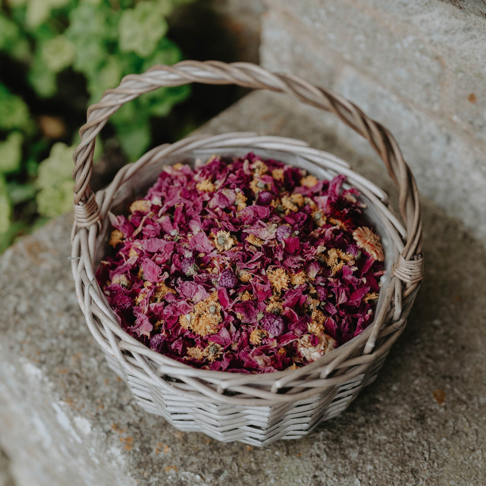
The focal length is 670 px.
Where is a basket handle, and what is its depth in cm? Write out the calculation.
Location: (245, 80)
Opposite edges: (89, 109), (400, 153)
Size in pixels = √((400 - 89)² + (153 - 109)²) = 314 px
Physical size ≈ 22.7 cm
Depth = focal length × physical size / size in pixels = 670 × 22.7 / 314 = 48.4 cm
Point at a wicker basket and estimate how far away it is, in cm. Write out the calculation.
Location: (231, 390)
Opposite edges: (191, 61), (287, 437)
Size in pixels = √((287 - 191)² + (437 - 61)²) = 388 px
Physical size ≈ 27.5 cm
Depth = focal length × physical size / size in pixels = 670 × 27.5 / 388 = 47.5 cm
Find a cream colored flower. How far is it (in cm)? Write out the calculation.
Location: (315, 349)
Opposite edges: (297, 350), (336, 342)
Size in pixels = √((336 - 297)² + (350 - 342)²) = 40 px
Physical size ≈ 2.7 cm
Depth = focal length × physical size / size in pixels = 670 × 2.7 / 40 = 45.2 cm
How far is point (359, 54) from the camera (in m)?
0.67
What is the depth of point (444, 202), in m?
0.68
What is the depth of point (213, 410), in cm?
45.0
